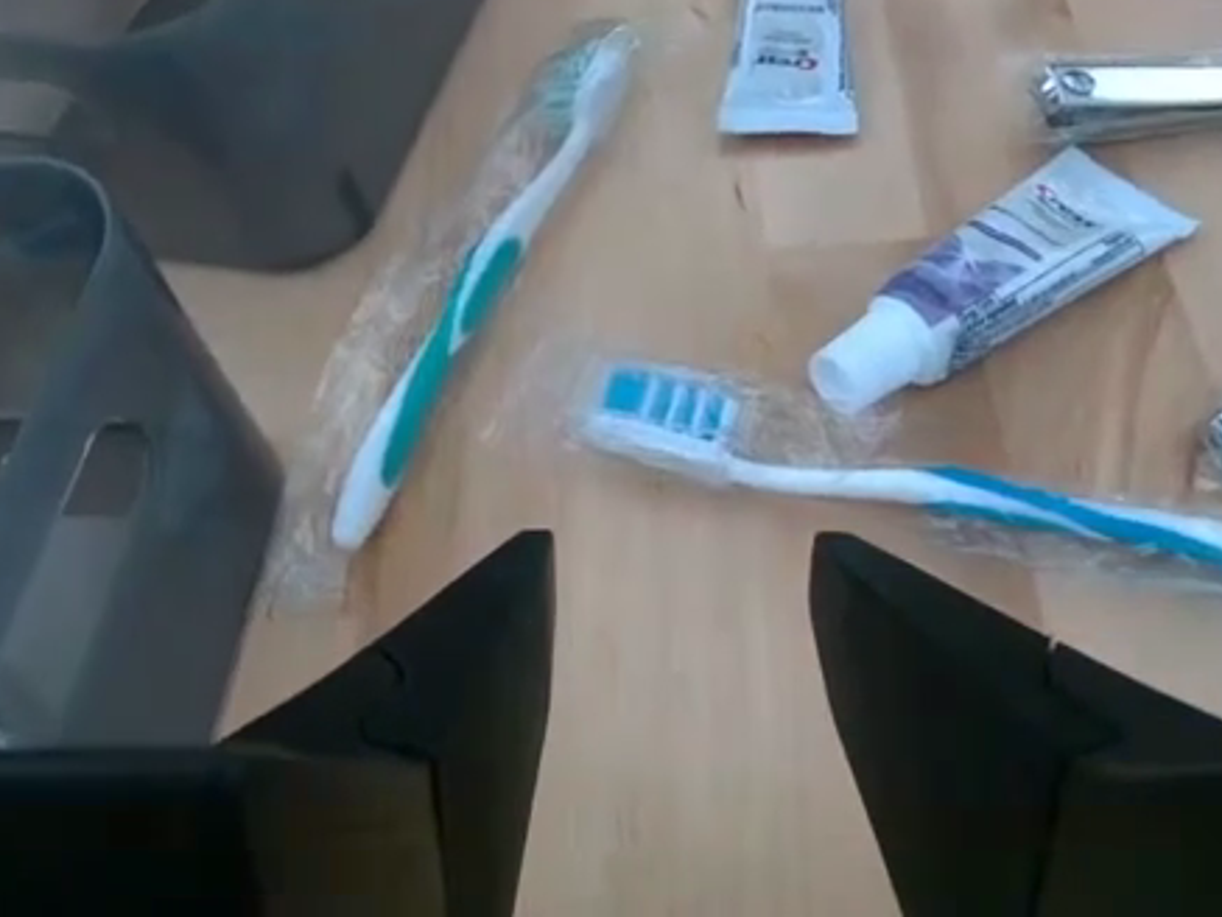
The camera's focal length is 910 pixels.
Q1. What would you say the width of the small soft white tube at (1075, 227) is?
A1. 1 inch

